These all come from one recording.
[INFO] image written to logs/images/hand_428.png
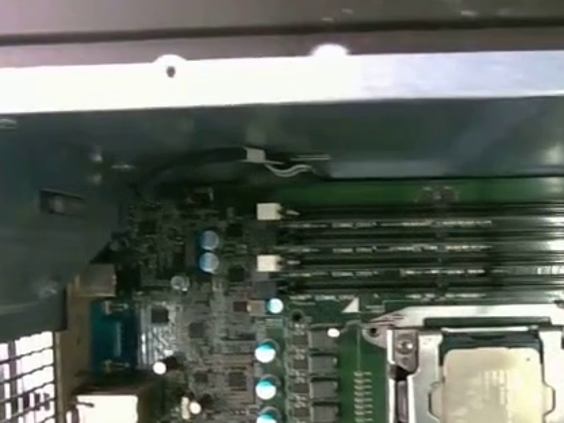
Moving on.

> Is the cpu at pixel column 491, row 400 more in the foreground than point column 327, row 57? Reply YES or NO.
NO
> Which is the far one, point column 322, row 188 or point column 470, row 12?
point column 322, row 188
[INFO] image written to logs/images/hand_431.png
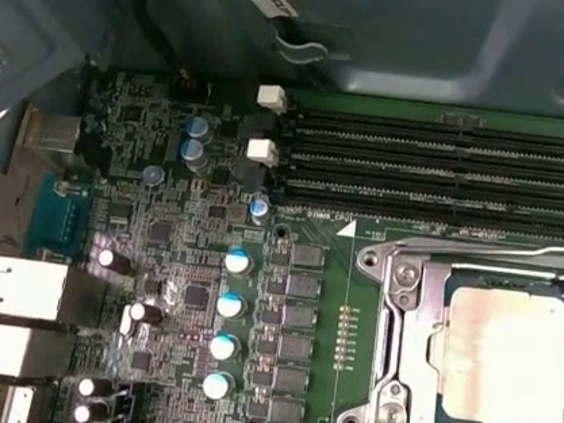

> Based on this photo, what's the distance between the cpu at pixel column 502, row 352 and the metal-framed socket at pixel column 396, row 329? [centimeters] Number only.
3.5
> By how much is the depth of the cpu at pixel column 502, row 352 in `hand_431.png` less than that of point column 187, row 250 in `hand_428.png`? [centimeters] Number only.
7.0
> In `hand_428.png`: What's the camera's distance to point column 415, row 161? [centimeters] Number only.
19.7
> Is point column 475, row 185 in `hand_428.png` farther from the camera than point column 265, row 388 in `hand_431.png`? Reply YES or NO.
YES
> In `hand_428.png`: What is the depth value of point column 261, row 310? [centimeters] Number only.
22.5
